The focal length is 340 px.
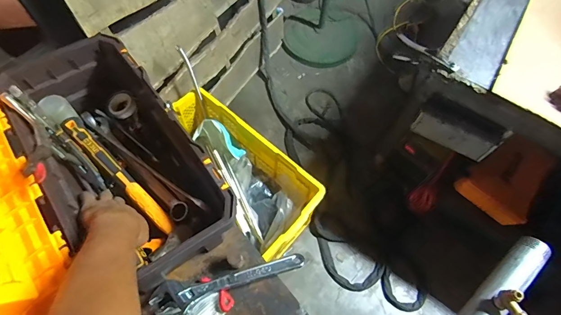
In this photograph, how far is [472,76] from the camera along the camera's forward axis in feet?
2.848

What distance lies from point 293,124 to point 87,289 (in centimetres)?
137.0

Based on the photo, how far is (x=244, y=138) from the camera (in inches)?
51.50

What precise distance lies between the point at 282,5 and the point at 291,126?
2.768ft

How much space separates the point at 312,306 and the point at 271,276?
2.592 ft

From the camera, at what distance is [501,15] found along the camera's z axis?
97.8 centimetres

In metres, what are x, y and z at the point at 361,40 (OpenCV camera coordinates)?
(0.465, -0.672, 1.934)

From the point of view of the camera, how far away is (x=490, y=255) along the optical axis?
1.304 meters

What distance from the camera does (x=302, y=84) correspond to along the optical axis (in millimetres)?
1767

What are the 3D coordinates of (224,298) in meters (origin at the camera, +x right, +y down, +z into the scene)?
(-0.088, 0.220, 0.527)

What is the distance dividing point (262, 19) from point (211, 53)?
0.331m

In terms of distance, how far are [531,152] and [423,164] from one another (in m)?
0.374

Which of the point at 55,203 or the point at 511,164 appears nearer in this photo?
the point at 55,203

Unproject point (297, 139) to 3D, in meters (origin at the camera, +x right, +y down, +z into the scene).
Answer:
(0.080, -0.087, 1.598)

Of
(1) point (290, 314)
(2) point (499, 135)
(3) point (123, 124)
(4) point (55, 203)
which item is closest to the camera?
(4) point (55, 203)

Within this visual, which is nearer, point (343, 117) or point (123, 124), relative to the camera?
point (123, 124)

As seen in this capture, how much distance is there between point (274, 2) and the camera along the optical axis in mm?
1588

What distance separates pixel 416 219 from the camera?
4.523 ft

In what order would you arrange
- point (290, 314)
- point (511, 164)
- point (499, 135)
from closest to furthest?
point (290, 314) < point (499, 135) < point (511, 164)

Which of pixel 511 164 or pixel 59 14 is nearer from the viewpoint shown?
pixel 59 14

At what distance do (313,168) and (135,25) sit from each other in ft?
2.903

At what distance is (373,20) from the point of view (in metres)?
2.020

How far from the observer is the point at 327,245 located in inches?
53.63
